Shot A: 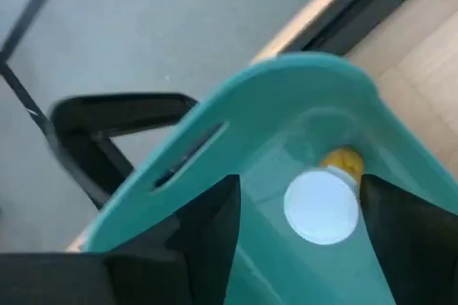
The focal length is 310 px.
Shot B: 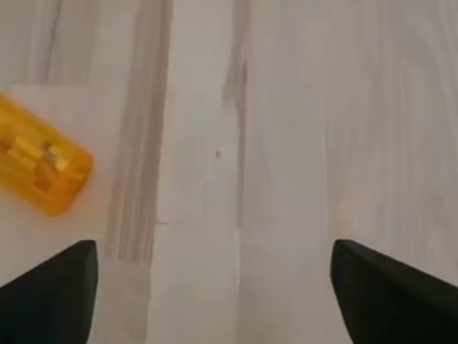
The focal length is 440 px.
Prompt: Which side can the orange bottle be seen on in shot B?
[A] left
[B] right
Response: [A]

